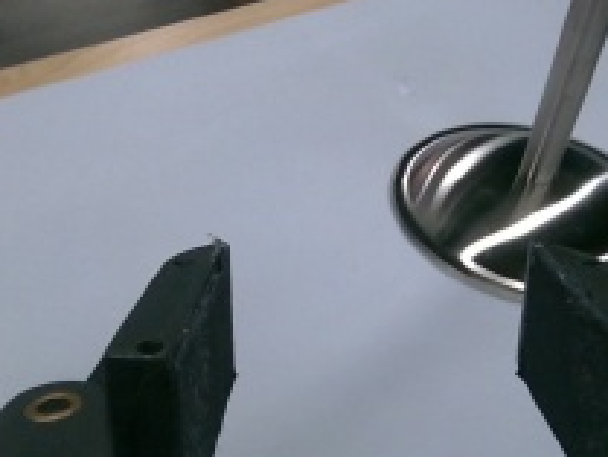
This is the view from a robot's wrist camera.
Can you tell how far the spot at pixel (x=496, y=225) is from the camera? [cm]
32.1 cm.

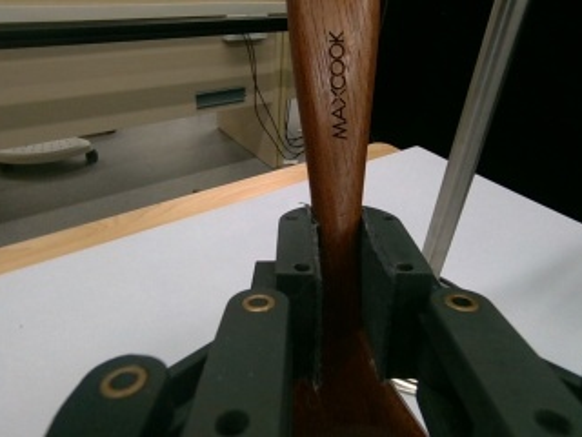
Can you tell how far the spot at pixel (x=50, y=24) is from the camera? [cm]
89.4 cm.

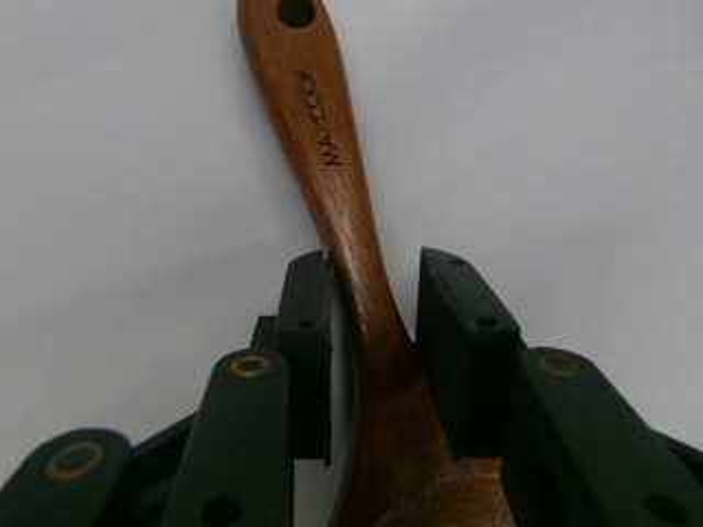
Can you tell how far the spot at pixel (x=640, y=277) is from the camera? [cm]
13.0 cm.

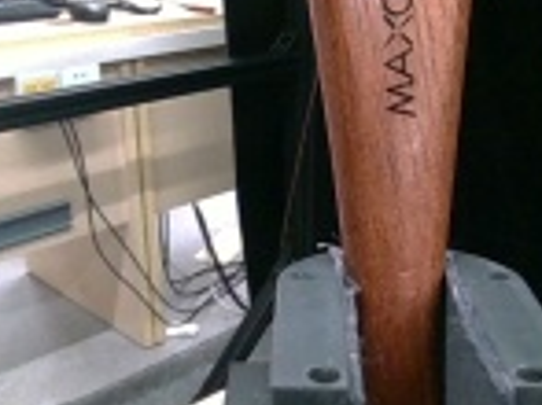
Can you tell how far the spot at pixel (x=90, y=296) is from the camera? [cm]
197.2 cm.

